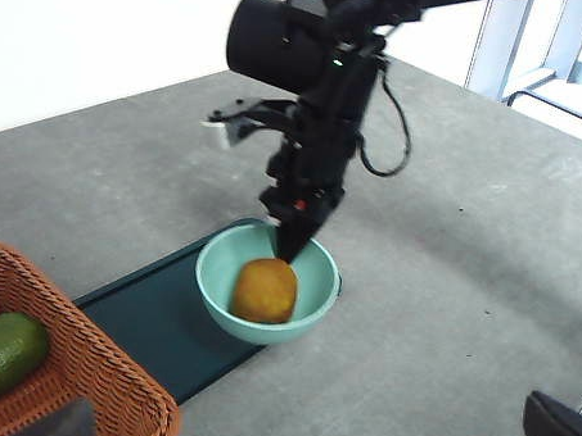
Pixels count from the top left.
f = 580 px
Q1. The gripper should back off from the fruit located at (3, 350); which way should it move sideways?
A1. right

Q2. Seen from the wrist camera, is moving the small rounded orange-tan fruit located at (266, 284) toward the fruit located at (3, 350) a move to the right or to the left?
A2. left

Q3. Toward the fruit located at (3, 350) in the image: is the small rounded orange-tan fruit located at (266, 284) moved up or down?
A3. down

